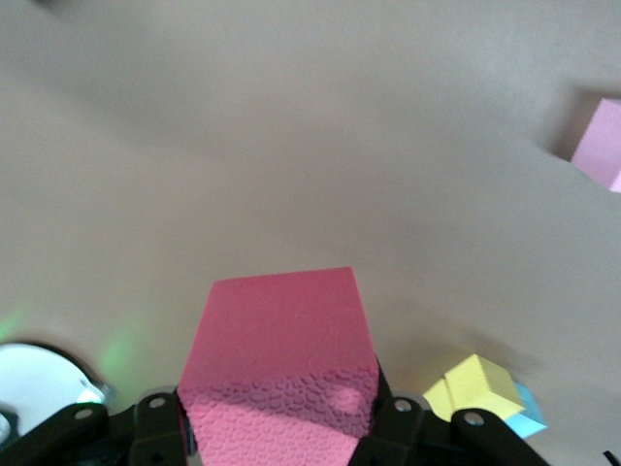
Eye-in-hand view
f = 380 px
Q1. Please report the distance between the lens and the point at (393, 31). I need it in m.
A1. 0.301

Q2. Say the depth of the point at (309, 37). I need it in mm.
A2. 306

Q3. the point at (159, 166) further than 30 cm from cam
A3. Yes

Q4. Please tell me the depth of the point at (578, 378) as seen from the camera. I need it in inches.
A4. 21.1

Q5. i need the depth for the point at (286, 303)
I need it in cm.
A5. 14.3

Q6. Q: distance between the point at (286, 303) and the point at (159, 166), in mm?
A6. 291

